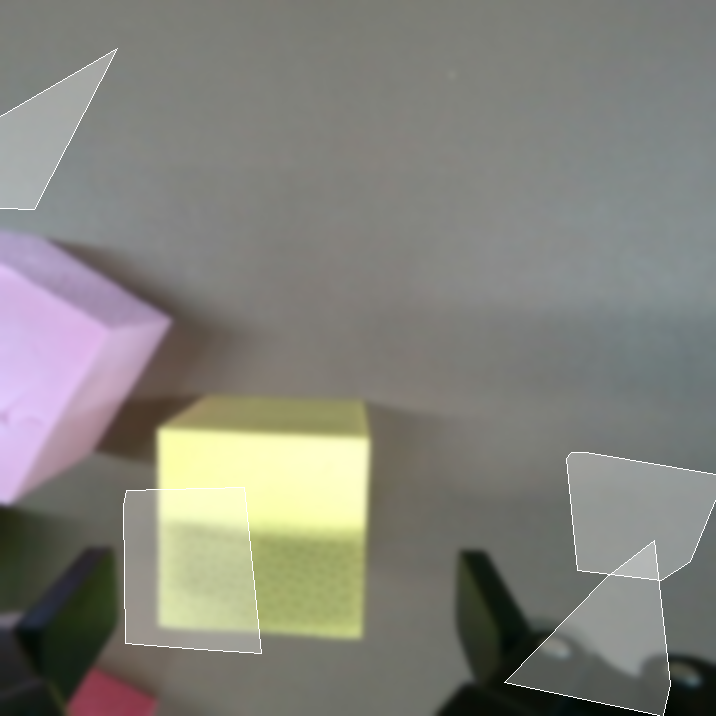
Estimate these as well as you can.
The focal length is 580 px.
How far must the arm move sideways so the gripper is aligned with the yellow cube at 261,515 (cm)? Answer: 0.7 cm to the left.
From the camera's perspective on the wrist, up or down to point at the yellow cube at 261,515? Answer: Up.
